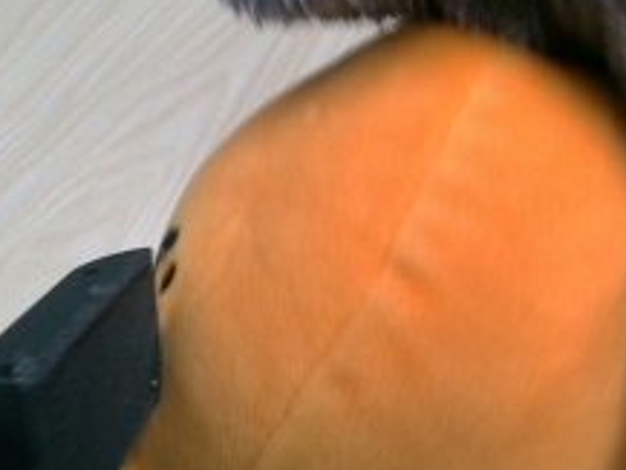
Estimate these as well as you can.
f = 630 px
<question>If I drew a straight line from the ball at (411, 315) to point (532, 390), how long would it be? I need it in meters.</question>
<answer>0.023 m.</answer>
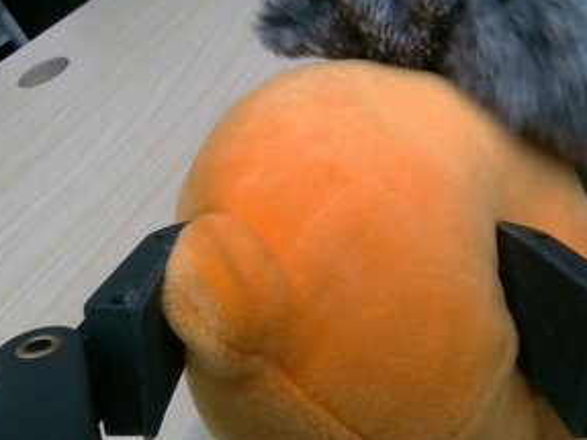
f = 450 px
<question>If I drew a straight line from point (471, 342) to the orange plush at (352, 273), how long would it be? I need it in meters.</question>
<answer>0.023 m.</answer>
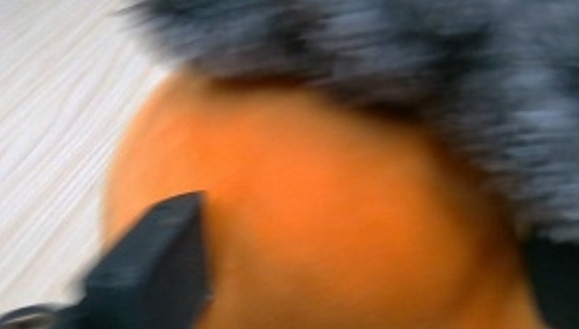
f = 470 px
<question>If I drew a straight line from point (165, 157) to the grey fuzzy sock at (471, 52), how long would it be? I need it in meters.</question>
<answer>0.065 m.</answer>
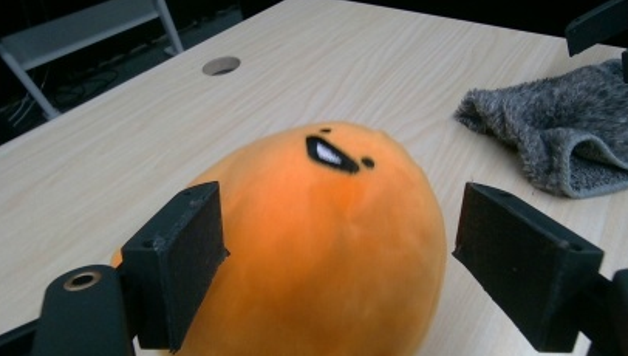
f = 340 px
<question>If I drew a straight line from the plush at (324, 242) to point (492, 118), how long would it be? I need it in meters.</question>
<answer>0.212 m.</answer>
